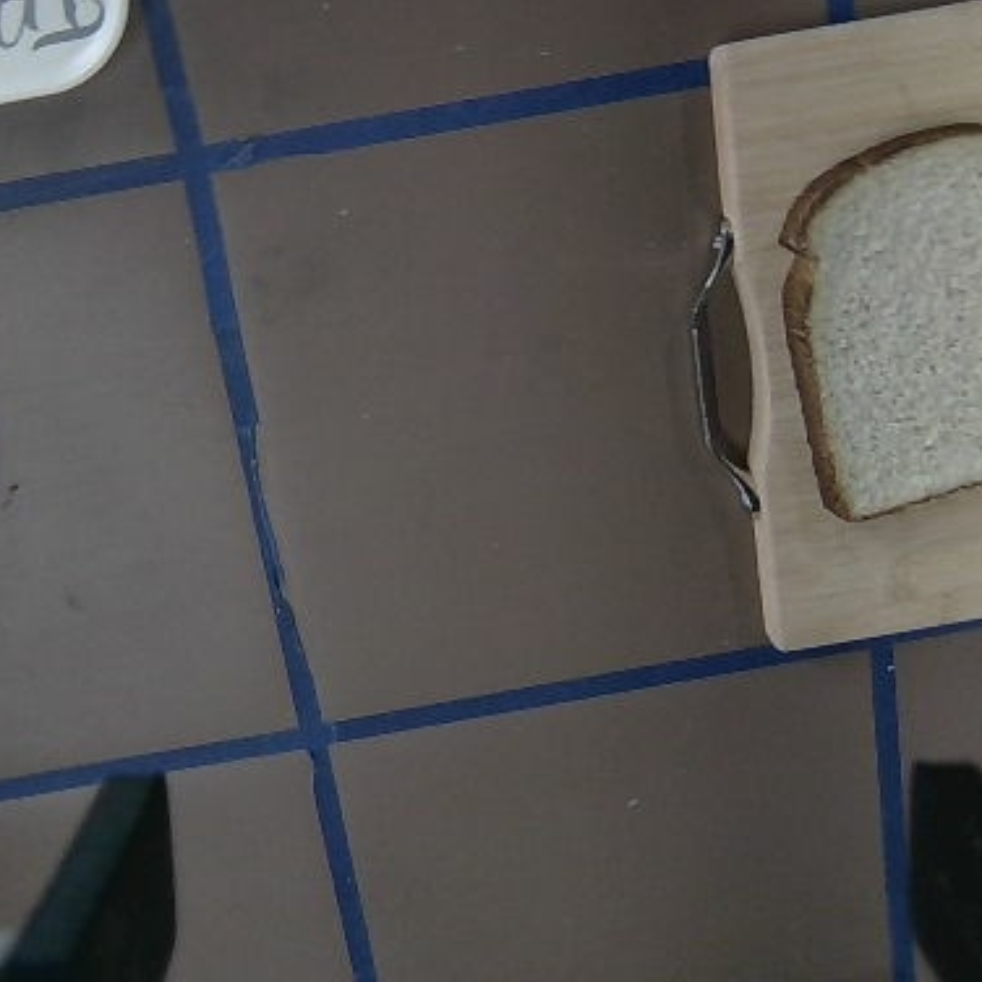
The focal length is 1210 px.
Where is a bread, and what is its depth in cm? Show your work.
Location: (933, 288)
Edges: (897, 139), (972, 484)
Span in pixels = sqrt((972 - 897)^2 + (484 - 139)^2) = 353 px
Actual span: about 13.3 cm
Depth = focal length * actual span / span in pixels = 1210 * 13.3 / 353 = 45.6 cm
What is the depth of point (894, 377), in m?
0.44
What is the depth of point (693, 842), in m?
0.53
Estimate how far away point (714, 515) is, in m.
0.48
